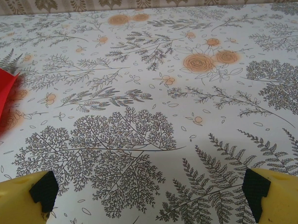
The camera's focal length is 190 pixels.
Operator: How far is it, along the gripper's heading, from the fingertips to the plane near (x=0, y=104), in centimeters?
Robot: 13.0
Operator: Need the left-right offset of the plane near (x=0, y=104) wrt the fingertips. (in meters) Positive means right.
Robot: -0.170
